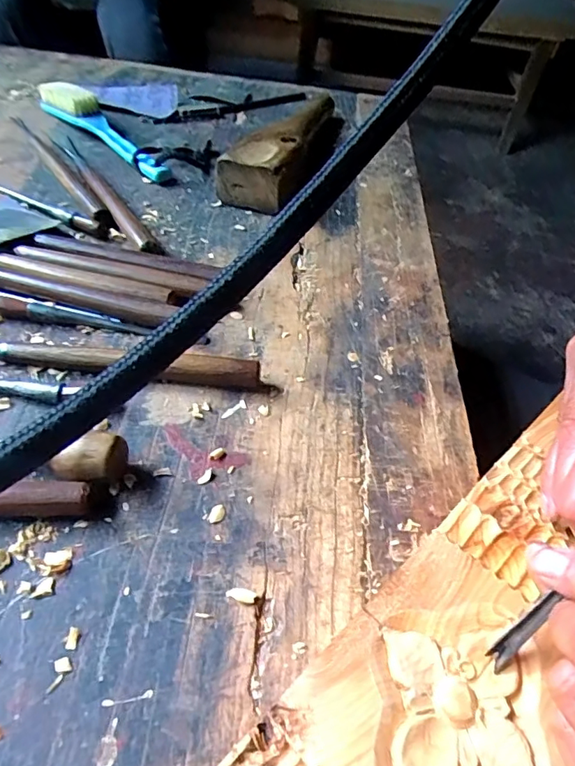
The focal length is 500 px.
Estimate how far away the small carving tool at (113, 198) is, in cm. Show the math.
Edge pixels: (57, 143), (150, 252)
Physical size across the line of sight ≈ 13.6 cm
Size in the image = √((150 − 57)² + (252 − 143)²) = 143 px
Depth = focal length × physical size / size in the image = 500 × 13.6 / 143 = 47.6 cm
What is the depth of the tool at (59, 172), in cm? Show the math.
Edge pixels: (11, 117), (109, 229)
Physical size across the line of sight ≈ 14.9 cm
Size in the image = √((109 − 11)² + (229 − 117)²) = 149 px
Depth = focal length × physical size / size in the image = 500 × 14.9 / 149 = 50.0 cm
